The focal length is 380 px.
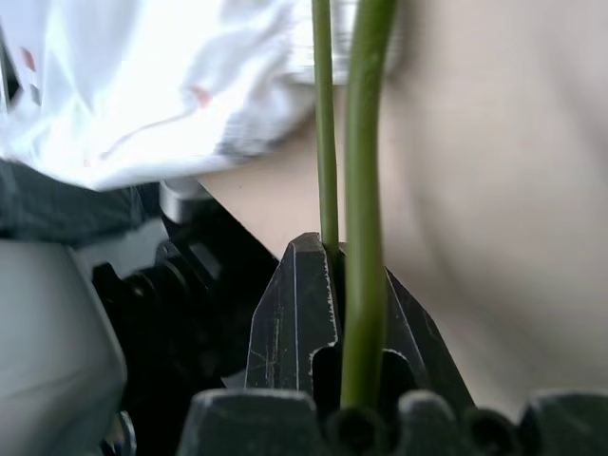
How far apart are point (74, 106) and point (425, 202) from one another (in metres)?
0.24

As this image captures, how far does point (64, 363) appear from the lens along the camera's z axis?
213 millimetres

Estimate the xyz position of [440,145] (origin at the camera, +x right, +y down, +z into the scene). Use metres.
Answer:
(0.036, -0.021, 0.098)

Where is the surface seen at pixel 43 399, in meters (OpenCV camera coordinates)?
(-0.140, 0.095, 0.199)

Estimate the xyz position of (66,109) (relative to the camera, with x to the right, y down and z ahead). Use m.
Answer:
(-0.158, -0.077, 0.250)

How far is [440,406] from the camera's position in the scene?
5.2 cm

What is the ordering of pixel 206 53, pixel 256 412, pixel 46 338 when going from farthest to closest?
pixel 46 338
pixel 206 53
pixel 256 412

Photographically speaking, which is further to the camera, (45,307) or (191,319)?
(191,319)

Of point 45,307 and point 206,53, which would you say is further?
point 45,307

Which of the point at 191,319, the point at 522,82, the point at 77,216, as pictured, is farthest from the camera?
the point at 77,216

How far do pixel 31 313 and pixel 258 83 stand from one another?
205mm

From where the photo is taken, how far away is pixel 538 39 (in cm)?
8.0

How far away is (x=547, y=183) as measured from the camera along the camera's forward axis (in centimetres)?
8.4

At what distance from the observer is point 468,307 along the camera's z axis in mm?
103

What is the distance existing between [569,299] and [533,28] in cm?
6.1

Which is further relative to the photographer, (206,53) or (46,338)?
(46,338)

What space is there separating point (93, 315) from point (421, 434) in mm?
245

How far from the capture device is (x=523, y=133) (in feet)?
0.28

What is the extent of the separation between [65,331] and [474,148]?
0.796 feet

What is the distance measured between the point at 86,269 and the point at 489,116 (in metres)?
0.28

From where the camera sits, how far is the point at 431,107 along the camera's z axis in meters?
0.10

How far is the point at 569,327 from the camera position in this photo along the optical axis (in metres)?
0.09

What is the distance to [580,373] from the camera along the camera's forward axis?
0.09 meters
